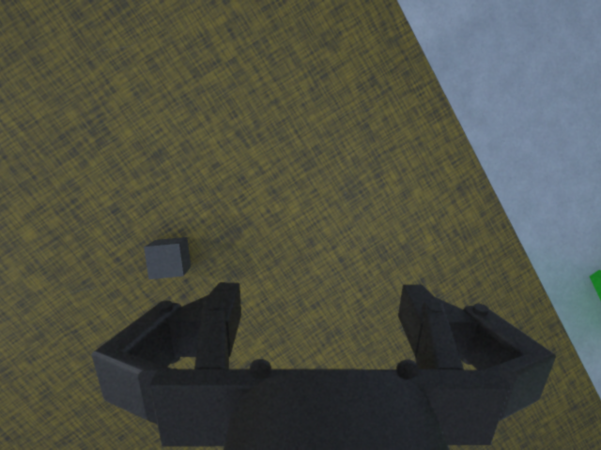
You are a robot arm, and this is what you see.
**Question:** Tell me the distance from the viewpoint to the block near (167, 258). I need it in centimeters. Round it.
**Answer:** 33 centimeters

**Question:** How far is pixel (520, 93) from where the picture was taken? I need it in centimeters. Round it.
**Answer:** 107 centimeters

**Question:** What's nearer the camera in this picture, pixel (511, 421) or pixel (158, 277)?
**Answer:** pixel (158, 277)

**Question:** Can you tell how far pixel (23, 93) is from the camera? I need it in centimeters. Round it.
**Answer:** 33 centimeters

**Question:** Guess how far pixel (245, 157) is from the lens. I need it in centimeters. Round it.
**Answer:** 35 centimeters

